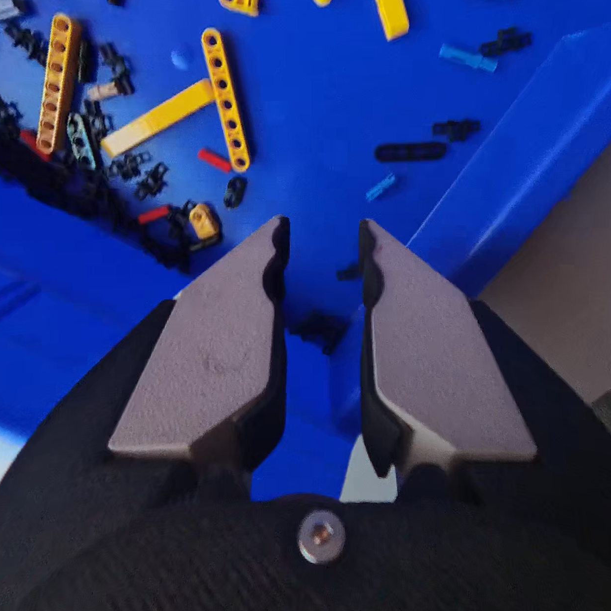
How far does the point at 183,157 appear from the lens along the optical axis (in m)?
0.180

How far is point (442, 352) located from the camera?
81 millimetres

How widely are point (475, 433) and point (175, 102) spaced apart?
0.539 feet

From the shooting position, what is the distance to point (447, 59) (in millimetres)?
154

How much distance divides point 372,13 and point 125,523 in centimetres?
18.0

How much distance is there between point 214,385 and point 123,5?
16.5 cm

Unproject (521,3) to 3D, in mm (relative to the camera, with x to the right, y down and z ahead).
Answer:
(87, -122, 142)

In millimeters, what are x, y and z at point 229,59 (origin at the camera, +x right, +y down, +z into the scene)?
(-32, -105, 159)

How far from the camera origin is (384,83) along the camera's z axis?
0.525 ft

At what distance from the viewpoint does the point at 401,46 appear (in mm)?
153

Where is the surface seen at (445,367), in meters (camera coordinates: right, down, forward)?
(0.028, 0.012, 0.078)

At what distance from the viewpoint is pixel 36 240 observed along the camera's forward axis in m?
0.172

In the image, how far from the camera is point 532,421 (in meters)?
0.068

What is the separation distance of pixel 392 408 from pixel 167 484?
3.7 cm

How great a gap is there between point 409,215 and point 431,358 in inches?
4.90

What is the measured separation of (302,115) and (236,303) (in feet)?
0.370

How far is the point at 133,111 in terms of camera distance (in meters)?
0.172

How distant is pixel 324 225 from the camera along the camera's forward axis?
7.57 inches
